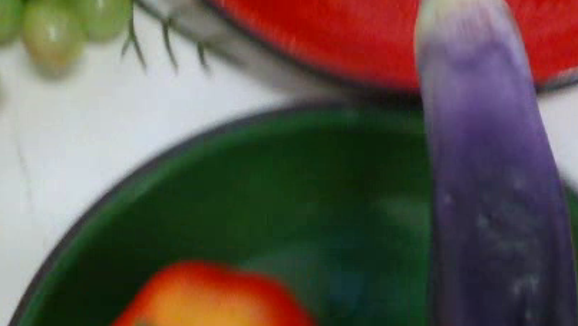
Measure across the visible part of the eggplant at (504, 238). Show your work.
Real size ~ 2.7 cm
Edge pixels: (432, 244), (569, 233)
Apparent size = sqrt((569 - 432)**2 + (244 - 233)**2) = 137 px
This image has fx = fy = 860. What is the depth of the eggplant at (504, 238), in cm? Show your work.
Depth = focal length * real size / apparent size = 860 * 2.7 / 137 = 16.9 cm
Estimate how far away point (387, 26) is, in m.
0.303
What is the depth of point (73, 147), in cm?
31.2
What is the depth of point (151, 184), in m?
0.273
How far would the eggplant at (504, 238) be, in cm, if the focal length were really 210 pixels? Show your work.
Depth = focal length * real size / apparent size = 210 * 2.7 / 137 = 4.1 cm
